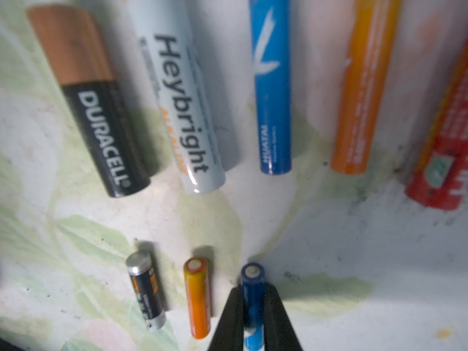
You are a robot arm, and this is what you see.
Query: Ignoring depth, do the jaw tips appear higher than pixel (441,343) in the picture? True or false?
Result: True.
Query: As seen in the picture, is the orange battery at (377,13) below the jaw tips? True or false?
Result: False.
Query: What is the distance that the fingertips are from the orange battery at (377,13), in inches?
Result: ~4.1 in.
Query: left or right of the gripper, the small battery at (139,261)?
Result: Left.
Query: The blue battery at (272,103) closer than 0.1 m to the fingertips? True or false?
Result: True.
